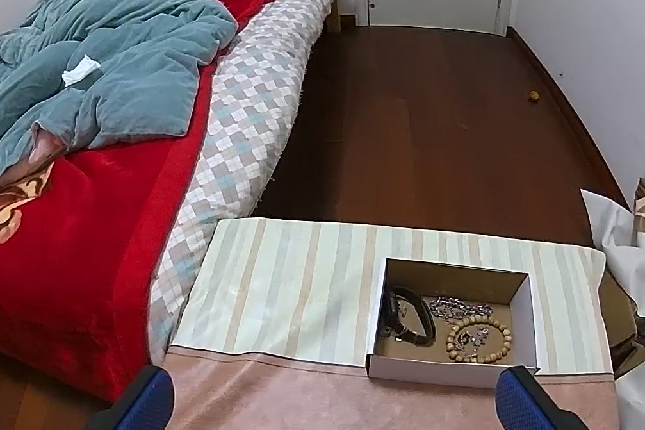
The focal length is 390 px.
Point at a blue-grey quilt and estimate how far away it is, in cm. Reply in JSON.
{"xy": [149, 42], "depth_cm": 69.5}
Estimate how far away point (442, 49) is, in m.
1.82
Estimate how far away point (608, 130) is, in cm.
110.0
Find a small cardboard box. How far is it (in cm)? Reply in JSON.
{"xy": [505, 291], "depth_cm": 43.9}
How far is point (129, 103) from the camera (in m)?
0.61
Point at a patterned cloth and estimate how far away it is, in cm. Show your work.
Location: (256, 83)
Edges: (202, 146), (272, 171)
Size in the image = √((272 - 202)² + (171 - 146)²) = 74 px
Real size ≈ 13.2 cm
Depth = focal length × real size / size in the image = 390 × 13.2 / 74 = 69.6 cm
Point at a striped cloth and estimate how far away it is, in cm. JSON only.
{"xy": [284, 288], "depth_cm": 49.5}
